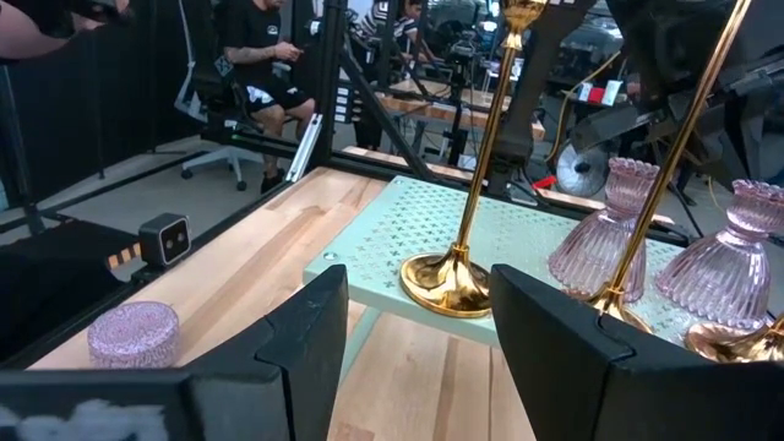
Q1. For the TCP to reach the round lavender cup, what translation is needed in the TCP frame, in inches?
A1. Shift 8.2 in to the left, 5.4 in down and 6.4 in forward.

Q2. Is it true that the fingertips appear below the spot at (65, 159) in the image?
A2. Yes.

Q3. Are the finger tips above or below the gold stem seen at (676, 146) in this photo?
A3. In the photo, the finger tips are below the gold stem seen at (676, 146).

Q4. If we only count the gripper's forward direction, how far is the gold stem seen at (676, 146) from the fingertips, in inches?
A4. Roughly 4.2 in ahead of the tips.

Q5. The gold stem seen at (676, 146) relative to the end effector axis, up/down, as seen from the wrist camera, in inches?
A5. Jog 0.8 in up.

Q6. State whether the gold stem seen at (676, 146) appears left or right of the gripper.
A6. Right, I think.

